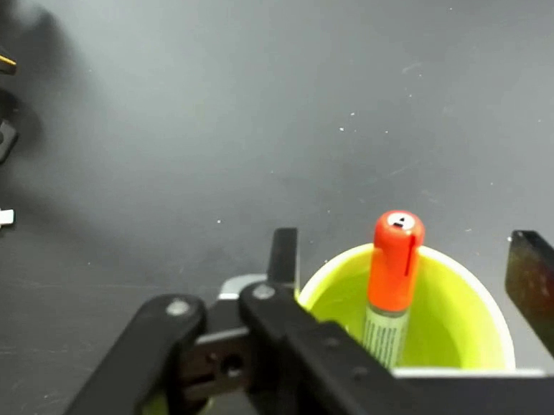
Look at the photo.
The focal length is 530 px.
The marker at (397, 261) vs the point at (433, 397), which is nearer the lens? the point at (433, 397)
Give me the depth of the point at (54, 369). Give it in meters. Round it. 0.28 meters
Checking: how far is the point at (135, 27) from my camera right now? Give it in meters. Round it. 0.35 meters
